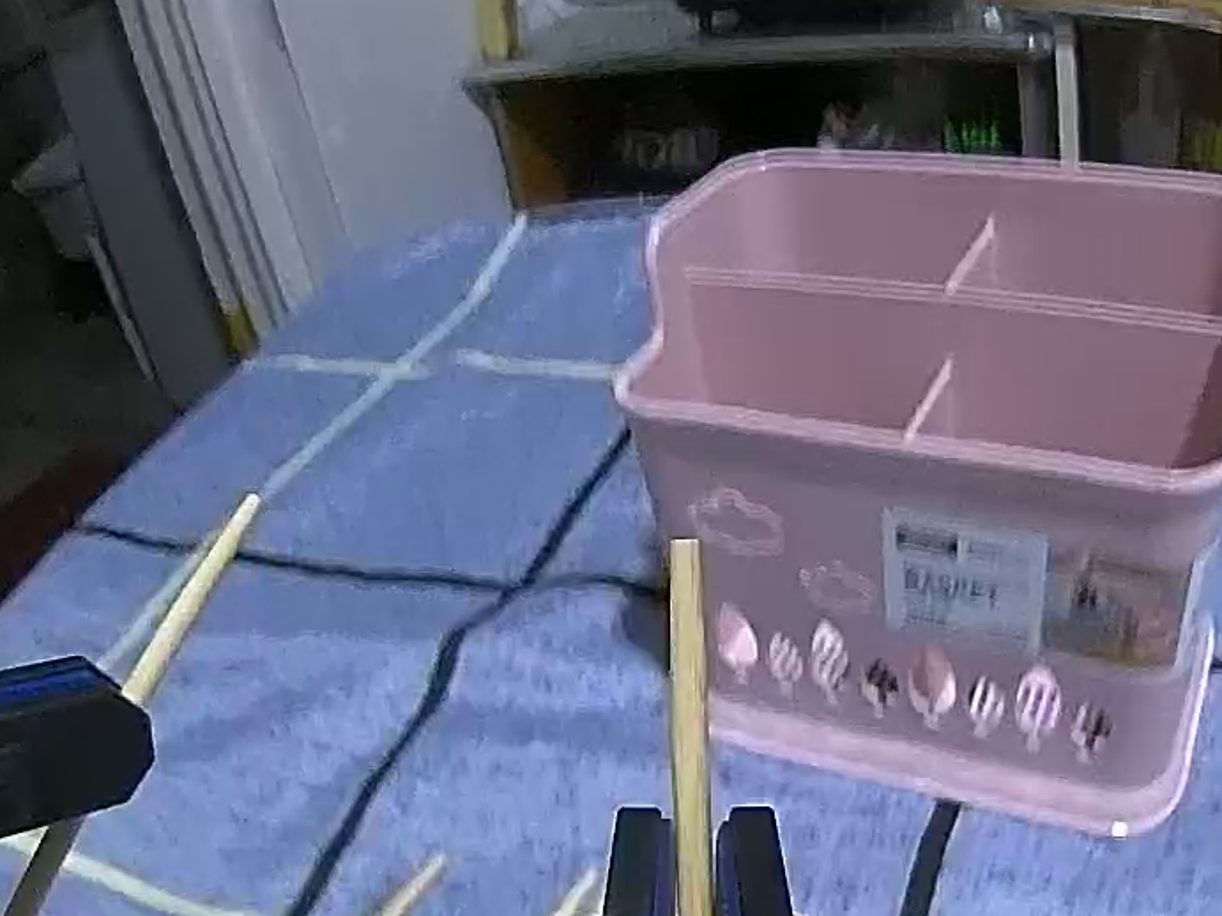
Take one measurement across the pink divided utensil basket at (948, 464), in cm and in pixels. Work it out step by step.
True span ≈ 17.2 cm
Edge pixels: (894, 787), (957, 155)
Apparent span = √((957 - 894)² + (787 - 155)²) = 635 px
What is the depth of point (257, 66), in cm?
106.6
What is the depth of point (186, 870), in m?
0.303
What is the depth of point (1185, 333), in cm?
22.2
